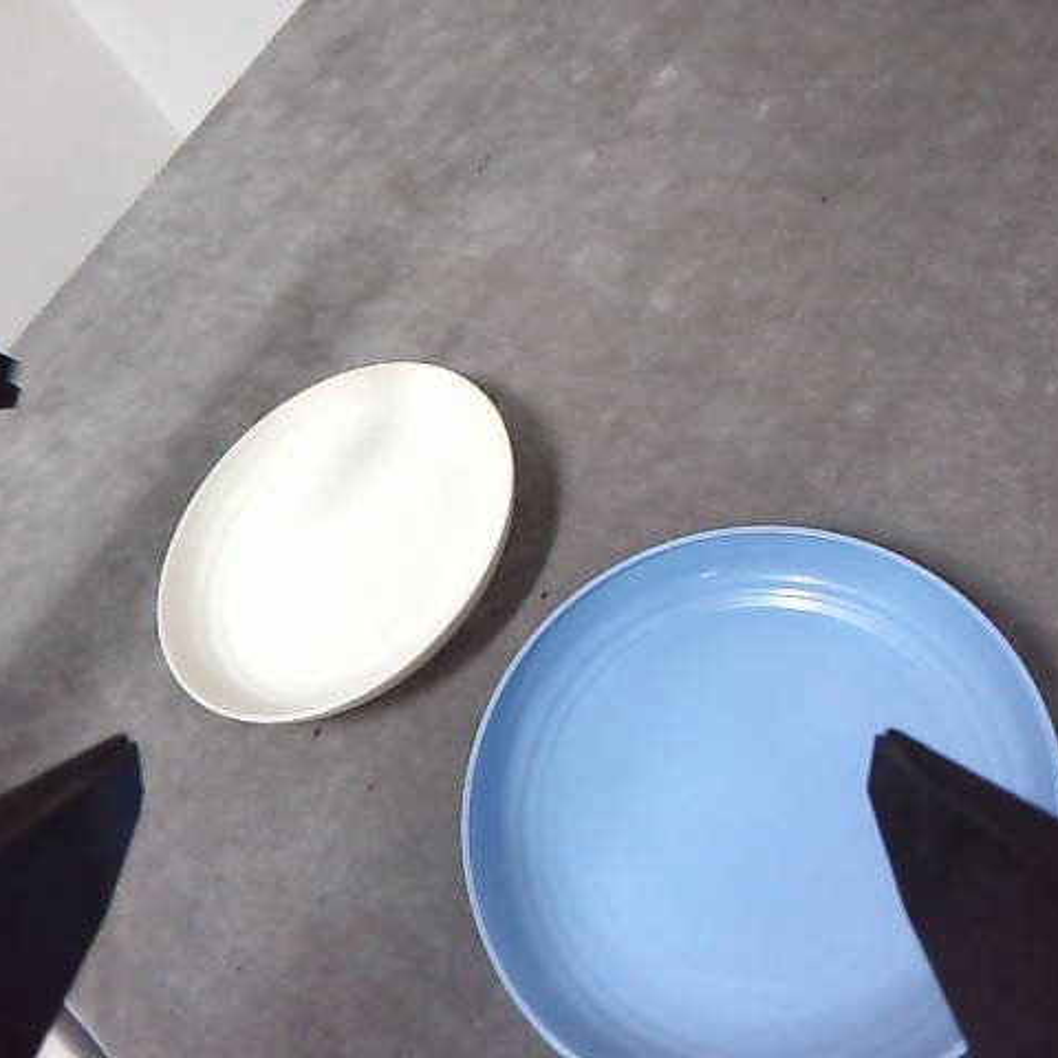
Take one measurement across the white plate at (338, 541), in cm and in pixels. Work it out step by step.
True size ≈ 19.5 cm
Edges: (190, 692), (484, 398)
Apparent size = √((484 − 190)² + (692 − 398)²) = 416 px
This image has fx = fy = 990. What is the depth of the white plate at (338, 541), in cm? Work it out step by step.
Distance = focal length × true size / apparent size = 990 × 19.5 / 416 = 46.4 cm
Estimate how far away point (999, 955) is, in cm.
9.6
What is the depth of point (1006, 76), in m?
0.47
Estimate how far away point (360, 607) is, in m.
0.47
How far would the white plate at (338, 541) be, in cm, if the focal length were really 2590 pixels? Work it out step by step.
Distance = focal length × true size / apparent size = 2590 × 19.5 / 416 = 121.4 cm
